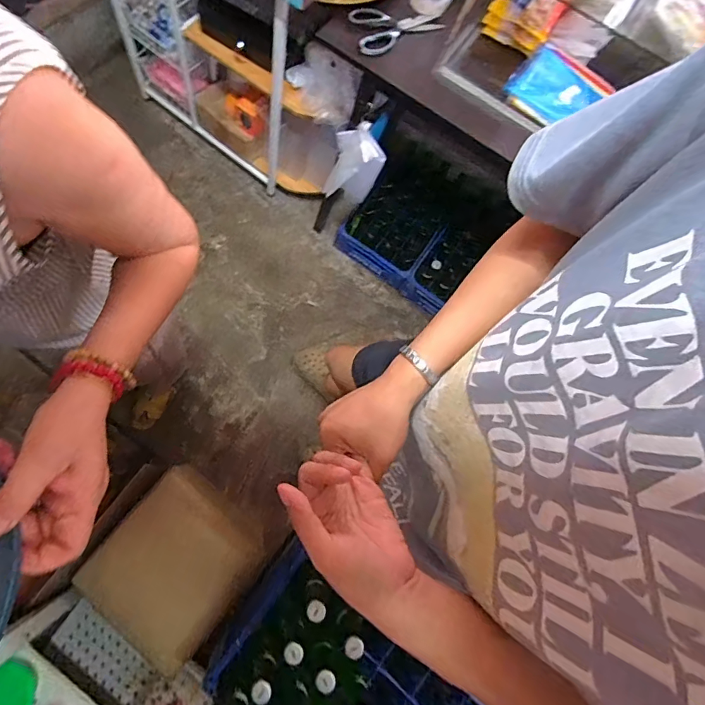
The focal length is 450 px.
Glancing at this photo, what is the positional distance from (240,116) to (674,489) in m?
1.419

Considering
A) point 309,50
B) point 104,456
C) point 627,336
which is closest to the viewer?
point 627,336

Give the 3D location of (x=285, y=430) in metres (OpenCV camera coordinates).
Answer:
(-0.213, 0.225, 1.373)

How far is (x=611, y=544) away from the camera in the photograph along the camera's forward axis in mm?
275

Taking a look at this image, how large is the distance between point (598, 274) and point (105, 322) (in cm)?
38.7

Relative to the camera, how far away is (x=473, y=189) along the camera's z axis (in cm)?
140.9

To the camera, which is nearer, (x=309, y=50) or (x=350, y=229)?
(x=309, y=50)

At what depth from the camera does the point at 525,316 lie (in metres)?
0.346

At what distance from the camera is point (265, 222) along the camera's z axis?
1.493 m

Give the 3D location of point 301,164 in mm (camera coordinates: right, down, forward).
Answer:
(-189, -692, 1541)

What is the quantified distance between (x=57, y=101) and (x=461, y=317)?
0.377m

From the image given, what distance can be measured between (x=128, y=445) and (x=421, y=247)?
3.344 feet

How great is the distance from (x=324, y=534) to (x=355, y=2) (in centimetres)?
96.3

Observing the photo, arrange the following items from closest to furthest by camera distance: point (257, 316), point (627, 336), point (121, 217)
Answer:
point (627, 336) → point (121, 217) → point (257, 316)

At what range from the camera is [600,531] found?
28.2 cm

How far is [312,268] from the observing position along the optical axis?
1497mm

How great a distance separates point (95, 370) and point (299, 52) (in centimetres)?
107.5

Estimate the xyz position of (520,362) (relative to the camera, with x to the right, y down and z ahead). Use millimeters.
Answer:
(113, 3, 329)

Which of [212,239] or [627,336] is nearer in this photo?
[627,336]

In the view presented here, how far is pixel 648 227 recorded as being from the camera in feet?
0.865

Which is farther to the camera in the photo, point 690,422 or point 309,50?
point 309,50

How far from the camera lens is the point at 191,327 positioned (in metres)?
1.342

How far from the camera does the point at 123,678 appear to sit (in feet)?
3.481
